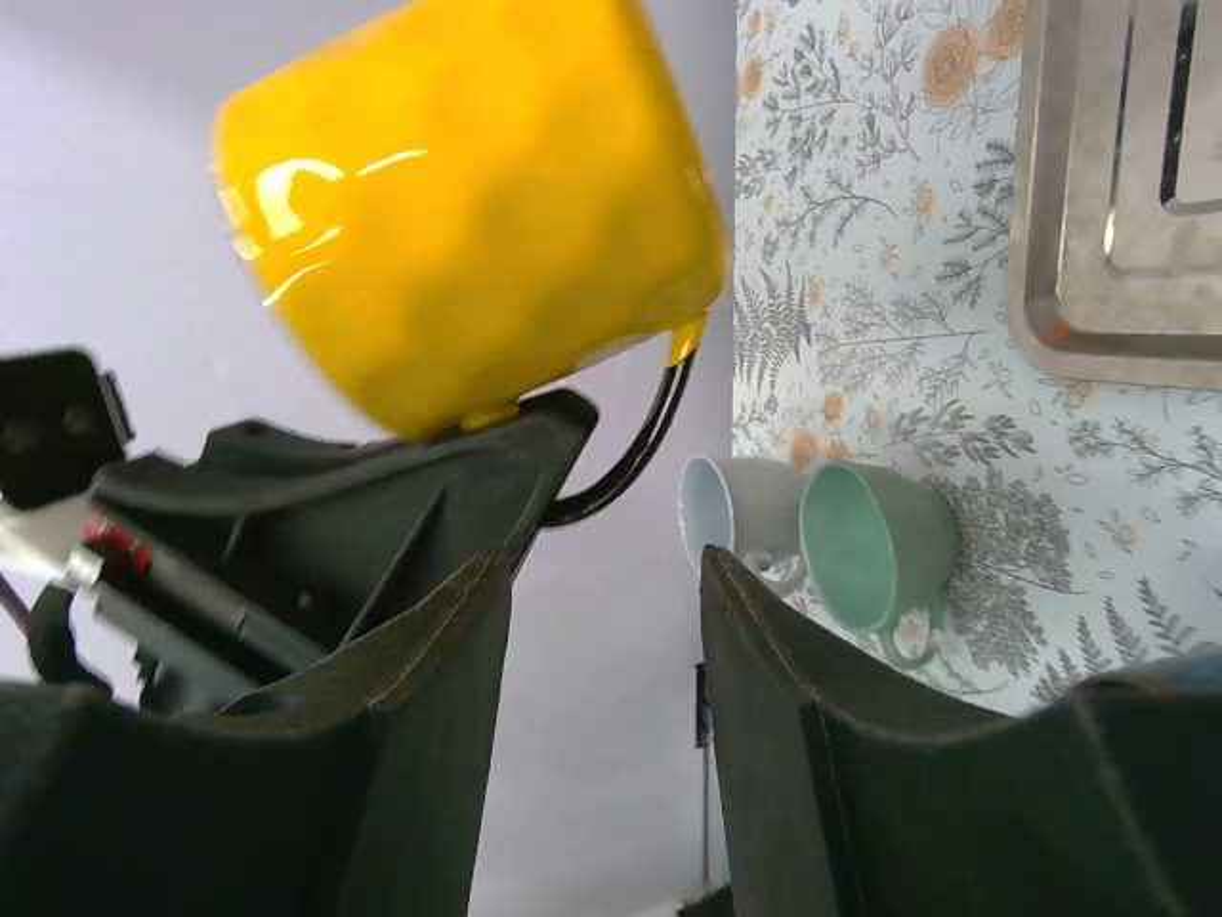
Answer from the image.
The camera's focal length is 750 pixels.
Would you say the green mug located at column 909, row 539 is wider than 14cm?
no
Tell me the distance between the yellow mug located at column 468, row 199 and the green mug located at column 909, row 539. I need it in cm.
about 31.2cm
